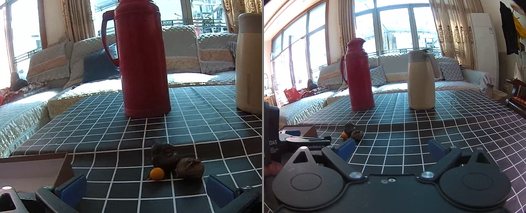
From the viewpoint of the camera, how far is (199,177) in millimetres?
246

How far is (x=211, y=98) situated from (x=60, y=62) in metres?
1.955

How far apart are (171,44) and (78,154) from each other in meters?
1.791

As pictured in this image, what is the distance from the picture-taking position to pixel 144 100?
0.488 m

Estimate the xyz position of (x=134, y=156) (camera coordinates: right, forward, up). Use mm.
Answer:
(6, 331, -89)

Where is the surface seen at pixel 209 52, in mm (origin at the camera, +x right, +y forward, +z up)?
(804, 1799, 590)

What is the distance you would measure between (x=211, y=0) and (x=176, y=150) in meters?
2.551

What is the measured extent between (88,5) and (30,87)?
1269 mm

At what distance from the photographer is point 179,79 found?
4.585ft

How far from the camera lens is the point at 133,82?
48.6 centimetres

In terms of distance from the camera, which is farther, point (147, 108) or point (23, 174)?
point (147, 108)

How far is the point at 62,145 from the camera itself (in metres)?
0.394

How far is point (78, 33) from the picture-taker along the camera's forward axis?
2.284 metres

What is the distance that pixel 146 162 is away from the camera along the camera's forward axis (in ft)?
1.026

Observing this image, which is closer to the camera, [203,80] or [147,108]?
[147,108]

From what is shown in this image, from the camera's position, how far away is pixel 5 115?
3.781 feet

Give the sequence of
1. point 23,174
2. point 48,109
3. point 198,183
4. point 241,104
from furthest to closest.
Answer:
1. point 48,109
2. point 241,104
3. point 23,174
4. point 198,183

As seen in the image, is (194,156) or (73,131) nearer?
(194,156)

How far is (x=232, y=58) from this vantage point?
5.674 ft

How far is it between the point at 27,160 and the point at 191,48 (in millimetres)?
1901

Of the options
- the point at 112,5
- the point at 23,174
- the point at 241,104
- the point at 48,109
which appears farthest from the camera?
the point at 112,5

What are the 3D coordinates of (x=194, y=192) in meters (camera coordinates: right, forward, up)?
(0.087, 0.226, -0.116)

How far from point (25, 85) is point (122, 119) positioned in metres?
1.779
